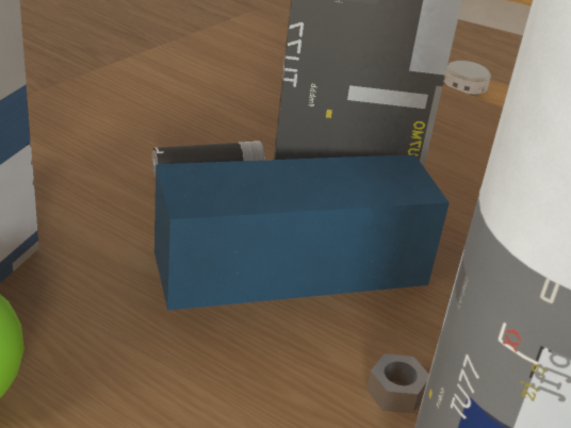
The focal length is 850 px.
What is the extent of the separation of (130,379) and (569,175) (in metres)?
0.250

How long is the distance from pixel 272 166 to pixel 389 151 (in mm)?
80

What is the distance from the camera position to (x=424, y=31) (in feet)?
1.523

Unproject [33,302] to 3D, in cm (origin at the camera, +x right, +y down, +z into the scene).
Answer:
(-12.8, 4.6, 44.5)

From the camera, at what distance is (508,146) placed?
9.82 inches

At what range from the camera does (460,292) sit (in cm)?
28.7

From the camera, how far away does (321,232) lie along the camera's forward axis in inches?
17.57

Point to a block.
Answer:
(294, 228)

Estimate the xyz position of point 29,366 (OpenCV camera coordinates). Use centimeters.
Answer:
(-12.0, 7.2, 40.8)

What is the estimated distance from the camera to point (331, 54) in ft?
1.553

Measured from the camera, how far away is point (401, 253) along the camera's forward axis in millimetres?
470

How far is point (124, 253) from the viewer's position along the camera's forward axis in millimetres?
486

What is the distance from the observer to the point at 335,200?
0.447 meters

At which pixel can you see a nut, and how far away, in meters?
(400,374), 0.419 meters

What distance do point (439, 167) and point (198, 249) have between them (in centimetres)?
23.7

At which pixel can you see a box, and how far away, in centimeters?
(365, 59), 47.4 centimeters
